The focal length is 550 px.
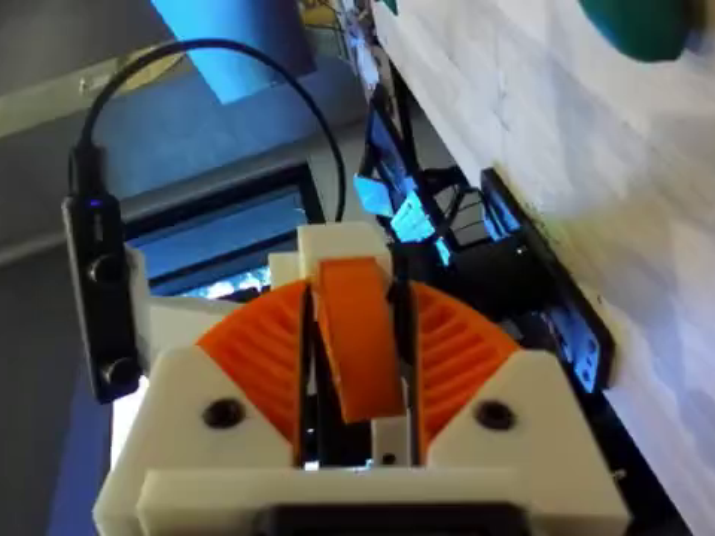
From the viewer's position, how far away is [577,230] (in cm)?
35.9

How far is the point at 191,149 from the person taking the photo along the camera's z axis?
3.712 metres

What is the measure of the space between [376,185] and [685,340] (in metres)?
0.975

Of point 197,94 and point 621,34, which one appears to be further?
point 197,94

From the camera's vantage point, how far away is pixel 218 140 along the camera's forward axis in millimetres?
3717

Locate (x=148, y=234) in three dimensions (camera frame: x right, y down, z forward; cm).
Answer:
(-151.7, -24.4, 391.7)

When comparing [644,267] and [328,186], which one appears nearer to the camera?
[644,267]

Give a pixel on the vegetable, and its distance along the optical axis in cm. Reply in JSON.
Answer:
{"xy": [632, 23], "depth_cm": 19.4}

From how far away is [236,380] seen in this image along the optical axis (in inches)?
5.01

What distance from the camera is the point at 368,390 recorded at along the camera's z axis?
0.165 meters

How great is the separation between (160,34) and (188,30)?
10.516 ft

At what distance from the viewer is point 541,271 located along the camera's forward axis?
411mm

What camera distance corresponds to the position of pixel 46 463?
309.8 cm

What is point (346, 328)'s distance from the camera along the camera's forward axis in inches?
6.43

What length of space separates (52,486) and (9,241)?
188.3 cm

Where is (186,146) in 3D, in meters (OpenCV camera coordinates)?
(-1.162, -0.828, 3.678)

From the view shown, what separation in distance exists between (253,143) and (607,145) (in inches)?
146.60

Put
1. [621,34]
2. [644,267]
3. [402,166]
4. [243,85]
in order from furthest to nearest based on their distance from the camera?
[243,85], [402,166], [644,267], [621,34]
